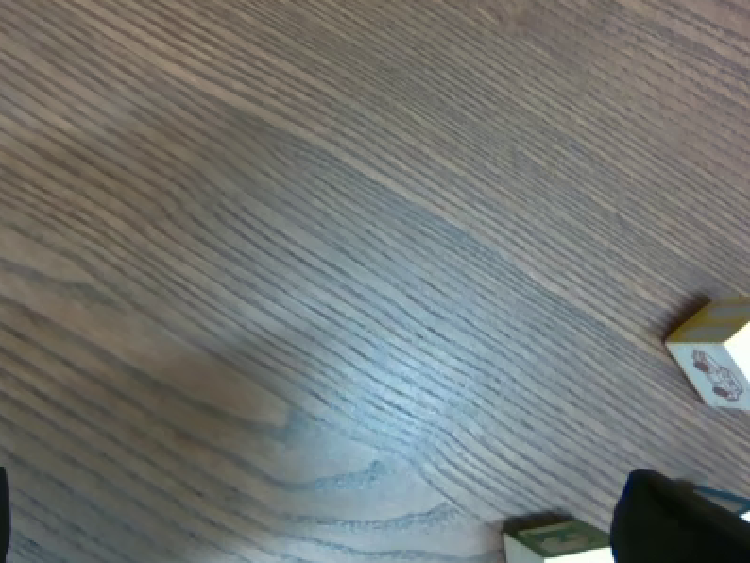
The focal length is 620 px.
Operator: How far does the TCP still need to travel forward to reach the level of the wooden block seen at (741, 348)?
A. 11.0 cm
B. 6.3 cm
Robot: A.
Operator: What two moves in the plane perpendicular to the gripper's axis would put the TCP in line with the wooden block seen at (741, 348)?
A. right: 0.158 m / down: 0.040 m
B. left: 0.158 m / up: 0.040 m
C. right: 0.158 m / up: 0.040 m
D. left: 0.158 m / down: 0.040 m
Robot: A.
